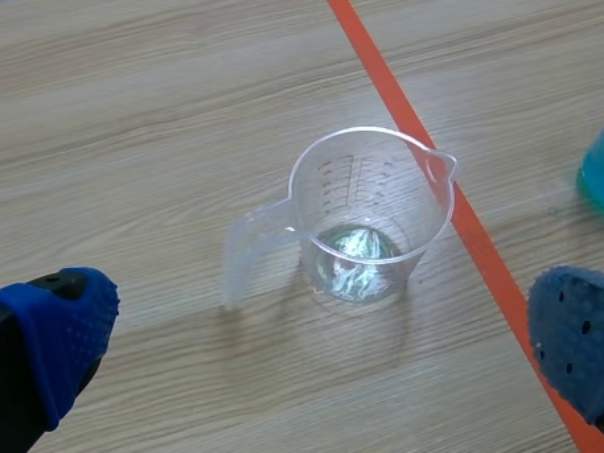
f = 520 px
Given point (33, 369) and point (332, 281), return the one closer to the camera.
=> Point (33, 369).
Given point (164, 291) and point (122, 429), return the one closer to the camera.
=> Point (122, 429).
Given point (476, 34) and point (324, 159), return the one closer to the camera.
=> Point (324, 159).
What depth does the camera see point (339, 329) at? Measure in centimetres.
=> 34.5 cm.
